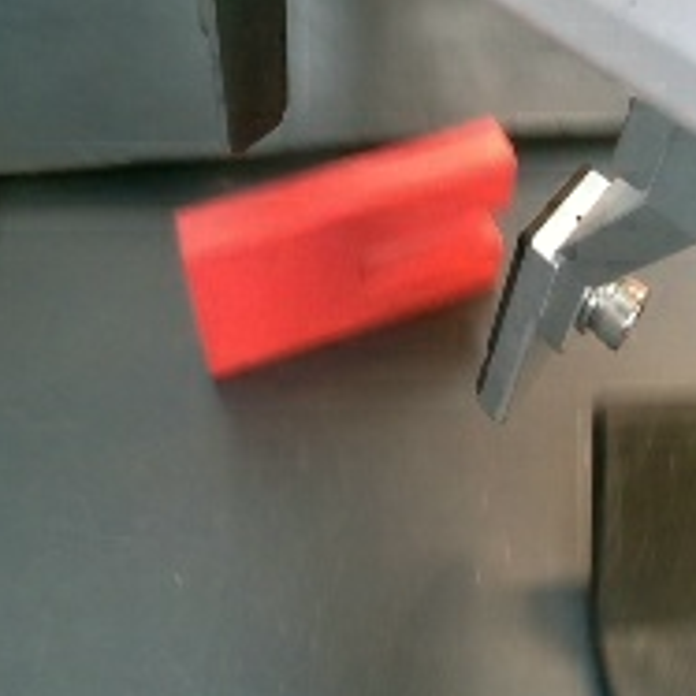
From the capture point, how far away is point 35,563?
156 millimetres

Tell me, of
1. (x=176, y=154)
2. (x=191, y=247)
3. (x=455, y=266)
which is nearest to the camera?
(x=191, y=247)

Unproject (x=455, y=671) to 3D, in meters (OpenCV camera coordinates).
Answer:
(0.026, 0.058, 0.140)

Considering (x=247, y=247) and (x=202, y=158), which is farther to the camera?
(x=202, y=158)

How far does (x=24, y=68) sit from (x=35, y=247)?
0.187 ft

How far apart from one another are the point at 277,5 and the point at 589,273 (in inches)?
3.84

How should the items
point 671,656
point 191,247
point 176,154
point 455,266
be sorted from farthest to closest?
point 176,154 > point 455,266 > point 191,247 > point 671,656

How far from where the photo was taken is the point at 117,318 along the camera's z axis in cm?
20.2

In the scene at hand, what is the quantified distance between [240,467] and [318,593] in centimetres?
3.8

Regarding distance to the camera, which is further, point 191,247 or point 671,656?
point 191,247

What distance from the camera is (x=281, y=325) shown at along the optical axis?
182 mm

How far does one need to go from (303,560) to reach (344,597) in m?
0.01

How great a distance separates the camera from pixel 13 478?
0.556ft

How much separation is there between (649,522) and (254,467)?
0.337 feet

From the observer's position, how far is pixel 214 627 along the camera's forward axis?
0.15 metres

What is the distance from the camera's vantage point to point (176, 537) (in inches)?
6.27

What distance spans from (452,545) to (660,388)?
78 mm

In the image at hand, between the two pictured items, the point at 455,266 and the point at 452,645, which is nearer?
the point at 452,645

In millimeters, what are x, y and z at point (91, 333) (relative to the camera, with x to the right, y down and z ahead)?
(-89, -4, 198)

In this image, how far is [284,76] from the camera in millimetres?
164

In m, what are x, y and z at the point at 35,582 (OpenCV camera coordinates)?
(-0.084, 0.047, 0.153)

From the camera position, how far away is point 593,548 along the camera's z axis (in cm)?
13.8

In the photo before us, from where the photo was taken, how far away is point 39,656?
0.468ft
